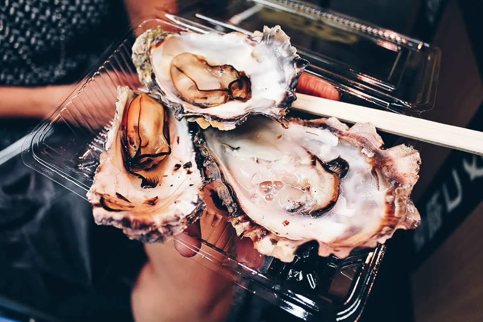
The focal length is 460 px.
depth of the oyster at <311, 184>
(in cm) 28.2 centimeters.
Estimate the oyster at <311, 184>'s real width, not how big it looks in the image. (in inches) 3.4 inches.
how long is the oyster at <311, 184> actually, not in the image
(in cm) 12.5 centimeters.
